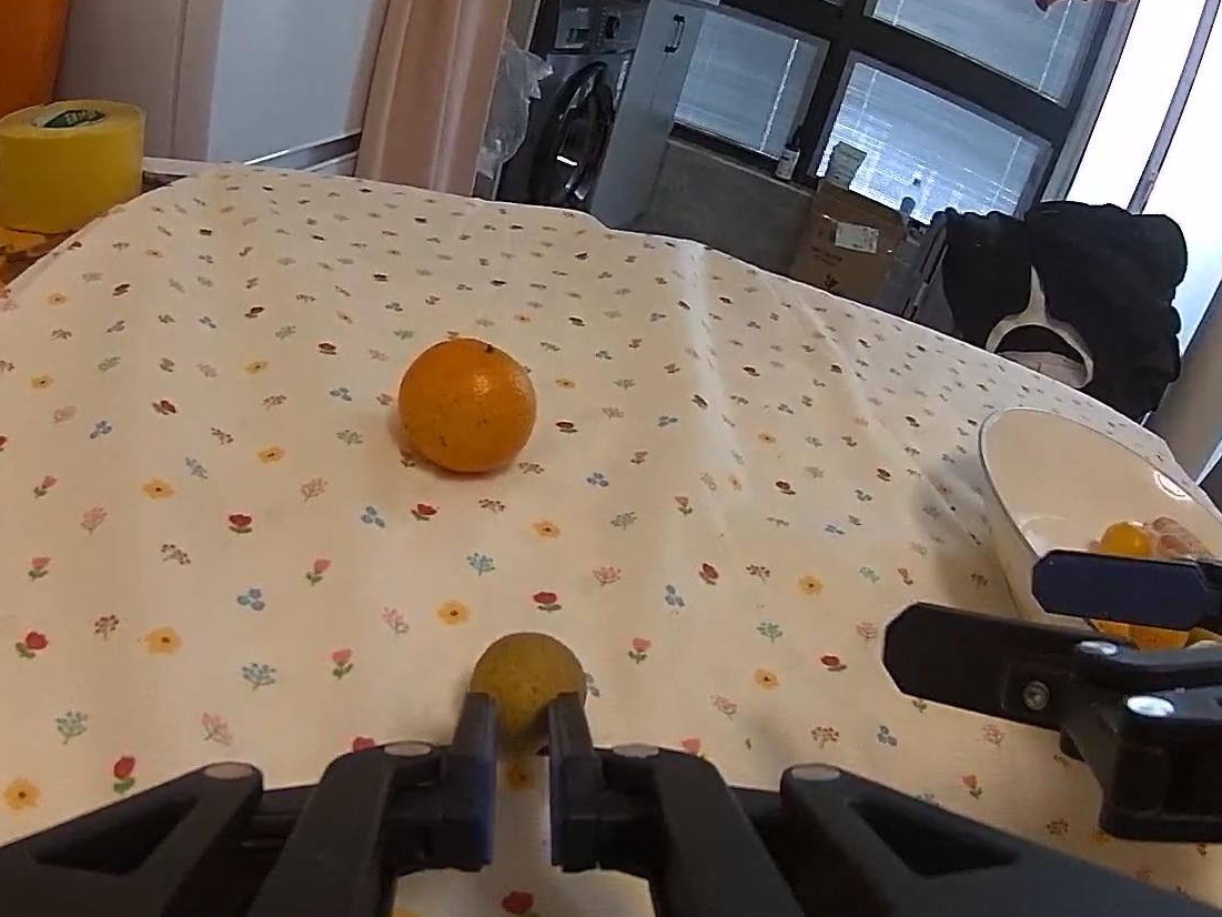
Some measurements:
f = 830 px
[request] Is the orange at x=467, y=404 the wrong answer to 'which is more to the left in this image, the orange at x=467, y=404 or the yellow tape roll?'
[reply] yes
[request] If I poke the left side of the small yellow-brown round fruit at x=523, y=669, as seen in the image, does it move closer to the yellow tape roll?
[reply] no
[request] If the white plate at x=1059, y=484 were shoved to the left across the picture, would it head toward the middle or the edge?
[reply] the middle
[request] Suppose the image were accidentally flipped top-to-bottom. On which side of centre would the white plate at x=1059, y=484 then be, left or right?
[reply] right
